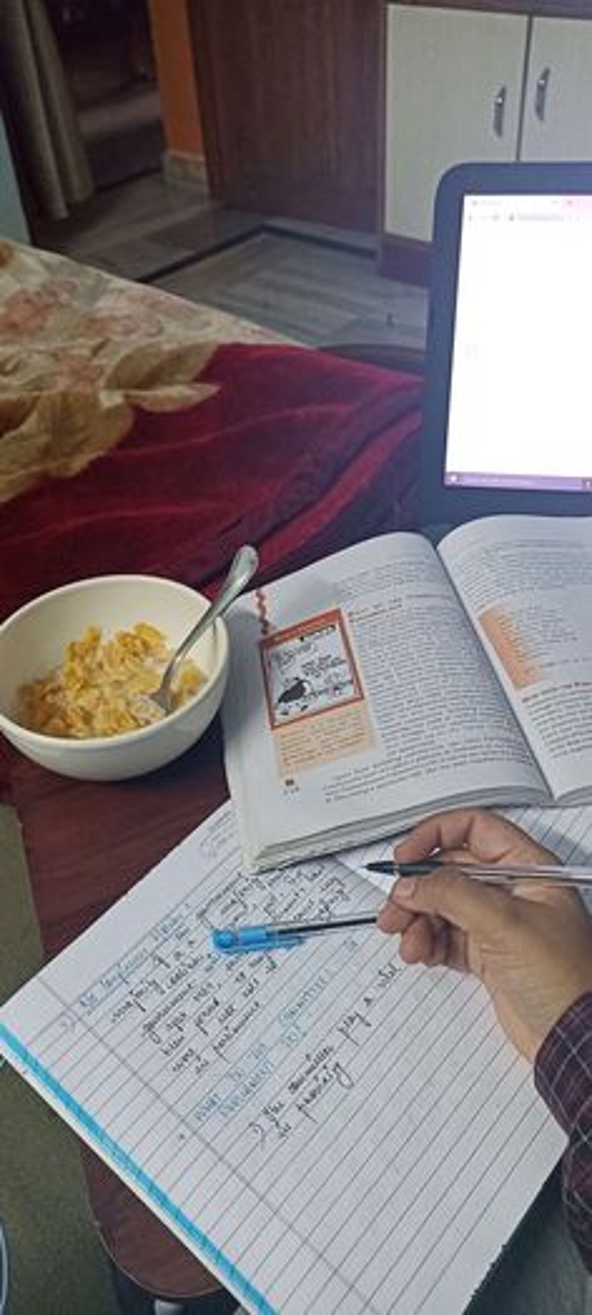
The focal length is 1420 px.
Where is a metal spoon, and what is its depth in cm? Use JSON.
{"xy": [209, 618], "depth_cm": 100.7}
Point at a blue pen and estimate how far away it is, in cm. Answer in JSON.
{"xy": [282, 934], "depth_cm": 87.9}
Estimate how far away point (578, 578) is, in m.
1.085
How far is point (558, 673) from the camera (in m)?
1.001
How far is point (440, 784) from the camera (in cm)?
92.3
